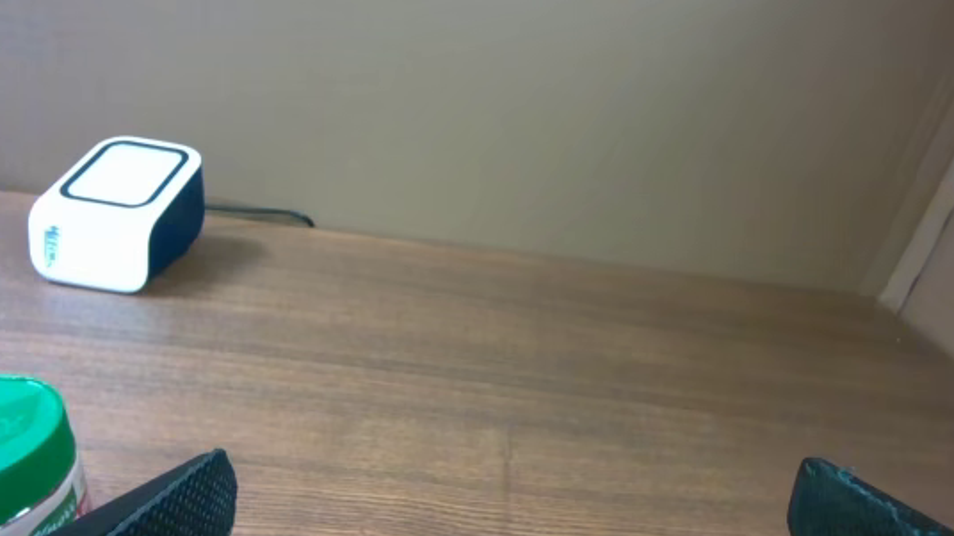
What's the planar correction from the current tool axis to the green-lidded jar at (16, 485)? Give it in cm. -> left by 17.6 cm; down by 8.2 cm
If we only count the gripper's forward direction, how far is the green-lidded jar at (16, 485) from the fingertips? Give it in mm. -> 80 mm
